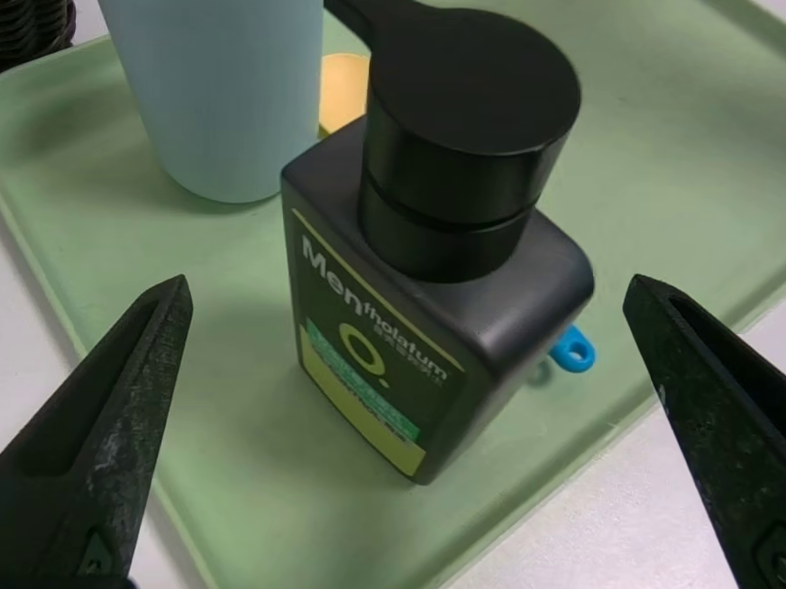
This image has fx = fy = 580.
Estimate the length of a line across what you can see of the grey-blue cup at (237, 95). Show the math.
True size ~ 6.2 cm
Endpoints: (134, 95), (318, 95)
Size in the image = 318 - 134 = 184 px
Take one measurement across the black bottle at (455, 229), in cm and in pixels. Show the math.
True size ~ 5.8 cm
Endpoints: (287, 242), (552, 222)
Size in the image = sqrt((552 - 287)**2 + (242 - 222)**2) = 266 px
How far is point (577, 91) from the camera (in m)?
0.088
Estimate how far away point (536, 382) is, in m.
0.214
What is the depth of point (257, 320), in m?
0.216
